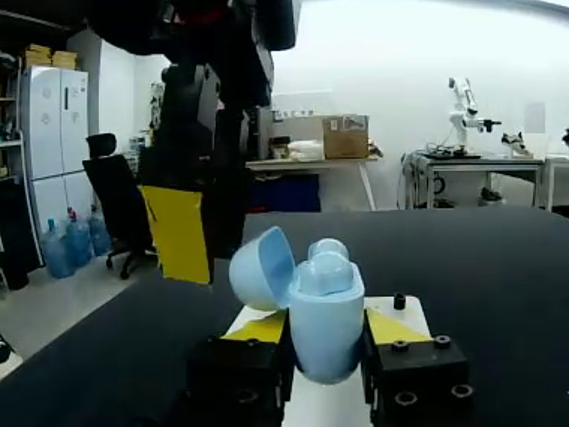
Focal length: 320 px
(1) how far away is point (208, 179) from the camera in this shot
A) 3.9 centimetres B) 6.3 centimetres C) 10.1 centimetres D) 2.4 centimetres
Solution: C
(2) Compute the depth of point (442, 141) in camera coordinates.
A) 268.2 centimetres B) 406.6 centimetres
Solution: A
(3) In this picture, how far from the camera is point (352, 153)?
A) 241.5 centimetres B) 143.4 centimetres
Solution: A
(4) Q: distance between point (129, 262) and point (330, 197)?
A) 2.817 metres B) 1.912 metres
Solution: B
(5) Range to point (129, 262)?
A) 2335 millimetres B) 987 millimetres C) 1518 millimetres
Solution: A
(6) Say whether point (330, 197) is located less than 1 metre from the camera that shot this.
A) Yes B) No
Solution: B
